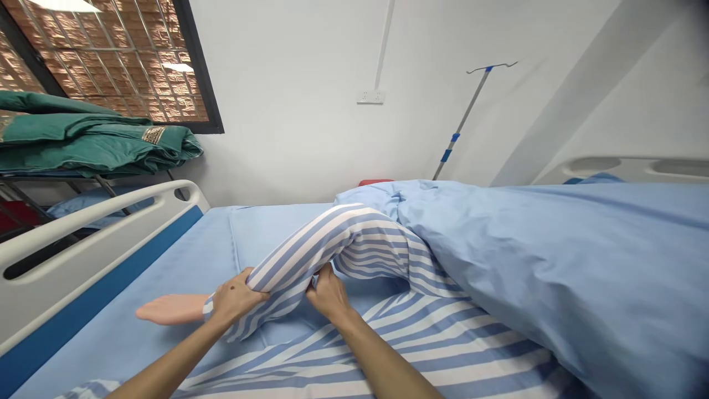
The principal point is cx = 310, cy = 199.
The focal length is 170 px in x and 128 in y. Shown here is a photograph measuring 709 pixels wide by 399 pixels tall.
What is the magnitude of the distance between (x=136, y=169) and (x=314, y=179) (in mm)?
1006

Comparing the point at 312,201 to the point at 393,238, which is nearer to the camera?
the point at 393,238

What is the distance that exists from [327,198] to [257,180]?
551mm

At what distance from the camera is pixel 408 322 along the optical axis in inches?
14.12

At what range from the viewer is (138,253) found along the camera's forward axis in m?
0.53

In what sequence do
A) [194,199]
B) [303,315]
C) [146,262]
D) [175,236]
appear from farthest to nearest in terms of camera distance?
[194,199]
[175,236]
[146,262]
[303,315]

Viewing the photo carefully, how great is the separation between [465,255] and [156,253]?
87.0cm

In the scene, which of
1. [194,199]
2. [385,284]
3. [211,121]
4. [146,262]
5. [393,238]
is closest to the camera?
[393,238]

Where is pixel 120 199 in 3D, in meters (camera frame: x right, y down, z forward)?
(-0.552, 0.001, 0.500)

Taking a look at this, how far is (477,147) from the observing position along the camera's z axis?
1.07m

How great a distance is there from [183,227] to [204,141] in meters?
0.84

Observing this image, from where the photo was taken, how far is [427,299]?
36.8 centimetres

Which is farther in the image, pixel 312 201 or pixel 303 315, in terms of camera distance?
pixel 312 201

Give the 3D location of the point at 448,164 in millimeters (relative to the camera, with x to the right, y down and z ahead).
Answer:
(977, -319, 1213)

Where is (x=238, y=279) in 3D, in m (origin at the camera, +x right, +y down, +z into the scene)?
(-0.144, 0.213, 0.343)

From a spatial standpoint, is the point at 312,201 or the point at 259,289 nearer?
the point at 259,289

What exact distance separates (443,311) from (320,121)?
1.27m

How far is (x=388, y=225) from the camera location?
32.0 centimetres

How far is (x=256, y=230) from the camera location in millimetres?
743

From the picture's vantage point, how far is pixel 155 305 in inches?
13.38

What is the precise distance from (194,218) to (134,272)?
1.142 ft

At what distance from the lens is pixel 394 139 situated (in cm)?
120.0

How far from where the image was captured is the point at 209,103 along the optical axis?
1065mm
